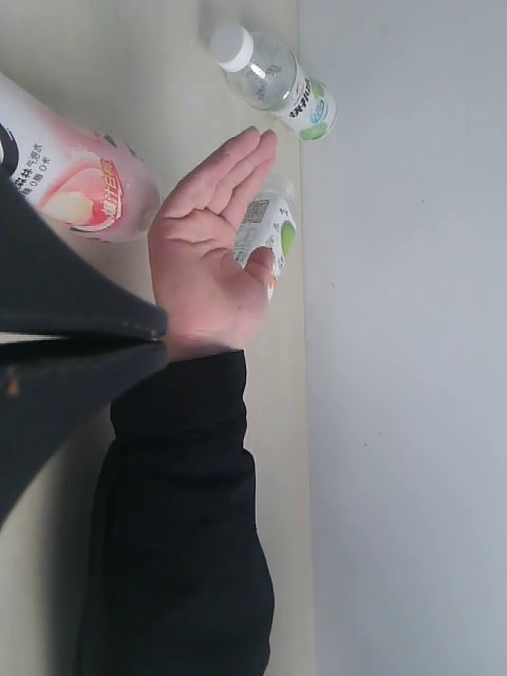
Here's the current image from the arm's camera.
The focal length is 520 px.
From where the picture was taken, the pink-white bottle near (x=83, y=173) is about 11.9 inches away.
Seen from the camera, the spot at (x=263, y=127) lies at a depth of 24.8 inches.
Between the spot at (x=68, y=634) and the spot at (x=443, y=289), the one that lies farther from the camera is the spot at (x=443, y=289).
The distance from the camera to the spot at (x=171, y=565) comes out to 11.1 inches.
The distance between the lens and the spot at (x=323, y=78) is 27.8 inches.
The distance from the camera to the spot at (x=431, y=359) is 24.3 inches.
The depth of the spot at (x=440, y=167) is 24.5 inches.
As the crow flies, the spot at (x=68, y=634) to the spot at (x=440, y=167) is 23.2 inches.
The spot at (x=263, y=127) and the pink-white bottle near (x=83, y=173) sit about 14.9 inches from each other.
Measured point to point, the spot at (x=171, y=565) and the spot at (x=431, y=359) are 16.7 inches apart.
